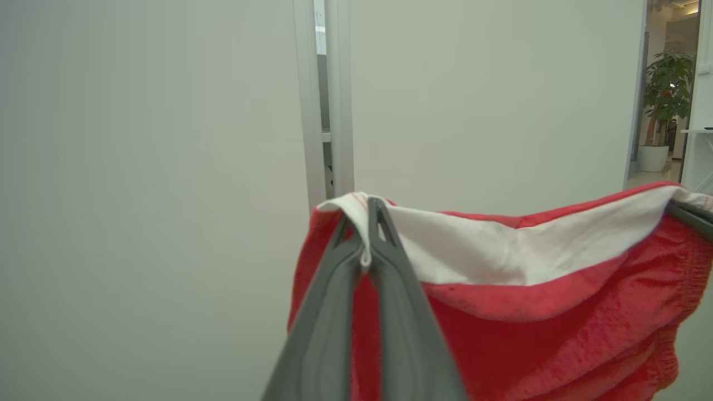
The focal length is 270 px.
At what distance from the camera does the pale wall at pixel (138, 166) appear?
Around 349 millimeters
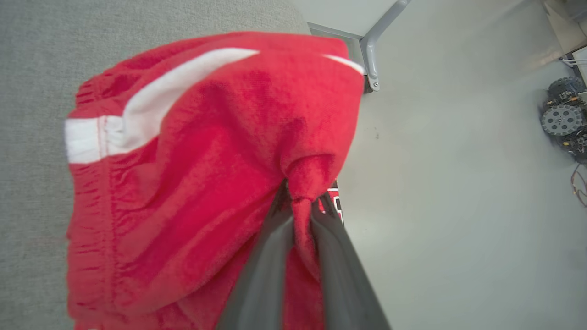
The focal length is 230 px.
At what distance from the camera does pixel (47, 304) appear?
Around 134 millimeters
